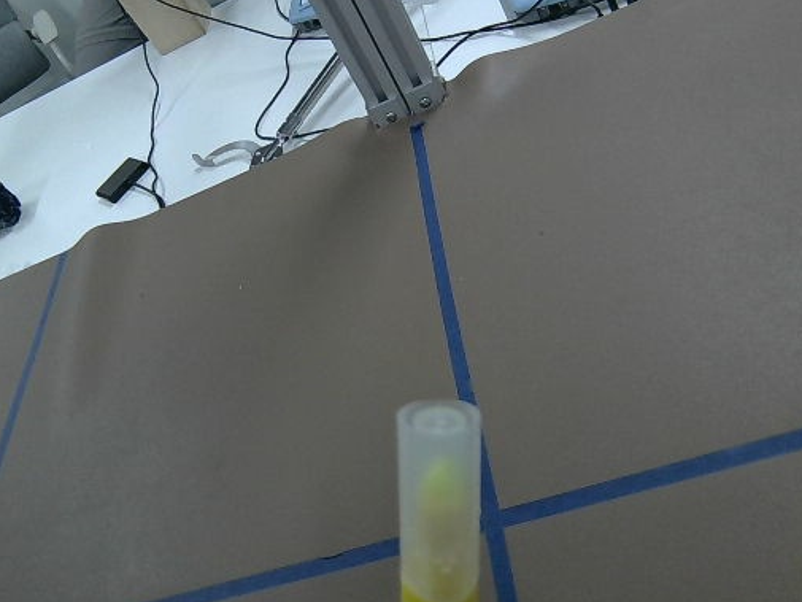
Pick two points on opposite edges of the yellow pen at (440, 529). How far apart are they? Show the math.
Real size ≈ 1.6 cm
Edges: (401, 529), (478, 529)
Apparent size = 478 − 401 = 77 px
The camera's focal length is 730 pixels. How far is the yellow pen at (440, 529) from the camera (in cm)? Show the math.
Depth = focal length × real size / apparent size = 730 × 1.6 / 77 = 15.2 cm
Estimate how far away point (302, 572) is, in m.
0.418
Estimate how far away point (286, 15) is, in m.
1.118
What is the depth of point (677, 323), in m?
0.413
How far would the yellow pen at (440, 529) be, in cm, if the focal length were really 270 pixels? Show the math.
Depth = focal length × real size / apparent size = 270 × 1.6 / 77 = 5.6 cm
